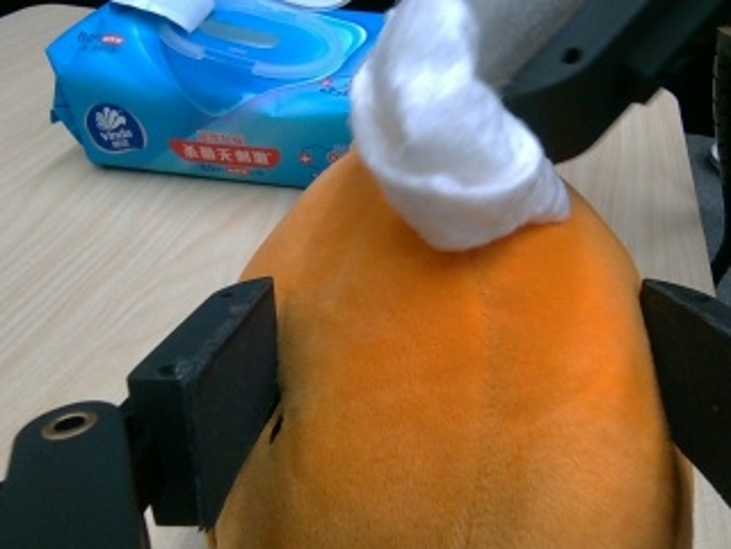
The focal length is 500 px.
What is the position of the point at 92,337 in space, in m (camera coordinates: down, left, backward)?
(0.027, 0.116, -0.223)

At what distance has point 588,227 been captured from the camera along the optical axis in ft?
0.289

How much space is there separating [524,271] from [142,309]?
19.8 cm

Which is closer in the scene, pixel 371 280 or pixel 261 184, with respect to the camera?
pixel 371 280

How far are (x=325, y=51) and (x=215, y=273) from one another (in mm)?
143

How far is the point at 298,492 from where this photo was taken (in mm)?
77

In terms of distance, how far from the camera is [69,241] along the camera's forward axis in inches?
10.54

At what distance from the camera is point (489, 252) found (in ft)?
0.271

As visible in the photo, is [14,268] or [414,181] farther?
[14,268]

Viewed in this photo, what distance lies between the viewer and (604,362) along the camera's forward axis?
0.073 meters

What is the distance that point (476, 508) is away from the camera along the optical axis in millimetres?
67

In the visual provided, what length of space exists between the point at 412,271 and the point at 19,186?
0.998ft

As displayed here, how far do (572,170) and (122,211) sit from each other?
0.261 m

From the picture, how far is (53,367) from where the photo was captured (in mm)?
214

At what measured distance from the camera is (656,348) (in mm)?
83

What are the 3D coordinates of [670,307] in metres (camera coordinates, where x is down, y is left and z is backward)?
(0.006, -0.052, -0.080)

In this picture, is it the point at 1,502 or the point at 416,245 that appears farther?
the point at 416,245
